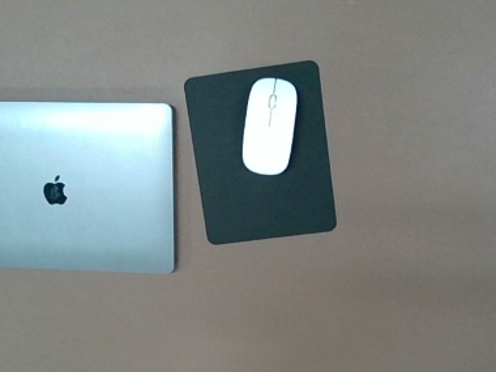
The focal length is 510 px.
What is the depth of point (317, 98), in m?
0.606
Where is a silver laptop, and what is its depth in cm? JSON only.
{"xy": [63, 186], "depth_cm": 63.4}
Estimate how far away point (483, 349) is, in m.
0.648
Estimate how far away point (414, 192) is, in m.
0.620
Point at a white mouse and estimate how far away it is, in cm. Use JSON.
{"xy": [272, 103], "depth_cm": 59.2}
